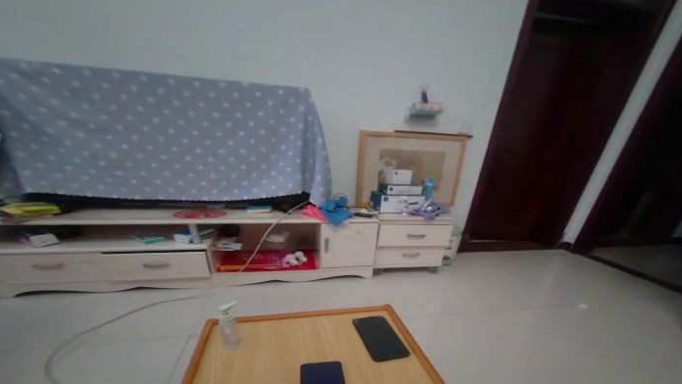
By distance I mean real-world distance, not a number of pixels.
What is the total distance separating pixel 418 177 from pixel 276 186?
0.896 m

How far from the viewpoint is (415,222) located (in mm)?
1779

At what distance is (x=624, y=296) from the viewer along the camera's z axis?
1759 millimetres

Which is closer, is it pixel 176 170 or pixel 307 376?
pixel 307 376

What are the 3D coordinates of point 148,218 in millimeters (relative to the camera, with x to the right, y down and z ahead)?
(-968, 187, 1672)

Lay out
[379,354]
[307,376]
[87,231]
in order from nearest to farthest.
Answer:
[307,376]
[379,354]
[87,231]

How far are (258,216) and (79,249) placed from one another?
92.1 centimetres

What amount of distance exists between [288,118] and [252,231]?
88.8 cm

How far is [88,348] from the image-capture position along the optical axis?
46.09 inches

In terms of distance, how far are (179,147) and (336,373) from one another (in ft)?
5.159

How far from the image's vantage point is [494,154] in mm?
2267

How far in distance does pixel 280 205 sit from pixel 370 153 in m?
0.679

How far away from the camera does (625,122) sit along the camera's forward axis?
7.380 feet

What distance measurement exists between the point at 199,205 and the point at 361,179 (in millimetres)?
963

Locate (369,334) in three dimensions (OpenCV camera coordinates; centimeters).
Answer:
(6.0, 40.2, 60.0)

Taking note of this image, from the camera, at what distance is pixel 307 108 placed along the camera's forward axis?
1704mm

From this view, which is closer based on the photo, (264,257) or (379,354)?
(379,354)

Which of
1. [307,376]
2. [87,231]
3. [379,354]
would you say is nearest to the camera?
[307,376]

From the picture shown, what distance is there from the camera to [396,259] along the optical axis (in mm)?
1818

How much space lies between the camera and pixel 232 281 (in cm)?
169.3

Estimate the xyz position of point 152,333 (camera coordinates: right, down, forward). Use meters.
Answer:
(-0.851, 0.828, 1.300)

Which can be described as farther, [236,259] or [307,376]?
[236,259]

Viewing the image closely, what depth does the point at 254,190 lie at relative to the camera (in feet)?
5.843
